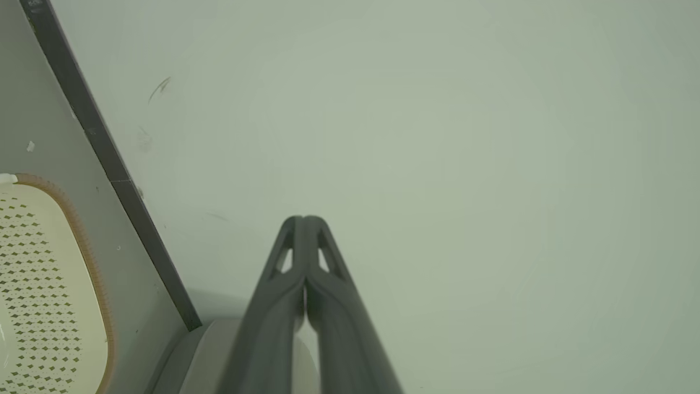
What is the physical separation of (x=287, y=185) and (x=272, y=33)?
0.251 m

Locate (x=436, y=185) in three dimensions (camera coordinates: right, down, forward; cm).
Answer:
(14.0, -1.9, 60.1)

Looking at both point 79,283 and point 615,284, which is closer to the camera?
point 79,283

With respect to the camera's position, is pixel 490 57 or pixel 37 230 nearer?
pixel 37 230

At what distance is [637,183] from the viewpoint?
0.568 m

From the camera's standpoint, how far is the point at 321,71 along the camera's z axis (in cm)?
50.2

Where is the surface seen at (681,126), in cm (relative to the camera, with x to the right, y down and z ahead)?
(45.2, -9.6, 51.2)

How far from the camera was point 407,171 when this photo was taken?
58.9cm

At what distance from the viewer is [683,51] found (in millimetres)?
455

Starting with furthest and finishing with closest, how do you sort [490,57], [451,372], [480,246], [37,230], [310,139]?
[451,372] > [480,246] > [310,139] > [490,57] > [37,230]

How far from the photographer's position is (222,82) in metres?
0.513

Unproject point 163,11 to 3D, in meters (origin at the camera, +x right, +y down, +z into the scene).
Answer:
(-0.258, -0.259, 0.456)

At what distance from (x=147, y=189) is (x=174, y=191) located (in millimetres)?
54

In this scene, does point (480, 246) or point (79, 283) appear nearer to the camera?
point (79, 283)

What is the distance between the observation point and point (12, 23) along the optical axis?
42.8 centimetres

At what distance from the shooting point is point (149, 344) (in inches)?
28.22

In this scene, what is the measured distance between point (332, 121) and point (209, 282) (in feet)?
1.541

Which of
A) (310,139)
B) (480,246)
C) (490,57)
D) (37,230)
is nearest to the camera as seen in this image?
(37,230)

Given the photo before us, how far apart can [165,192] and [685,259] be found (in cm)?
91.8

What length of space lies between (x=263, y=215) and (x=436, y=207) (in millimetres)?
307

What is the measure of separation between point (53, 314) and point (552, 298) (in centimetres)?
81.6

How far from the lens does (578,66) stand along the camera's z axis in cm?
47.8

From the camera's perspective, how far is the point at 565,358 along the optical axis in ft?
2.704
